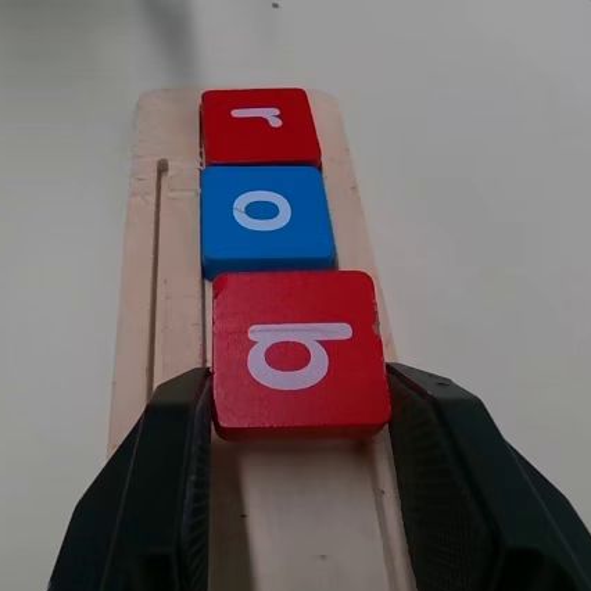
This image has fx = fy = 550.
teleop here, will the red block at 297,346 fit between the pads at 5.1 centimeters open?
yes
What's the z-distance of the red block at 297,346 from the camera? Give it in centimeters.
9.9
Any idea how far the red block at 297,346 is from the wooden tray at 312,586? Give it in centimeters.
4.2
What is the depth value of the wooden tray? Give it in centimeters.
9.5
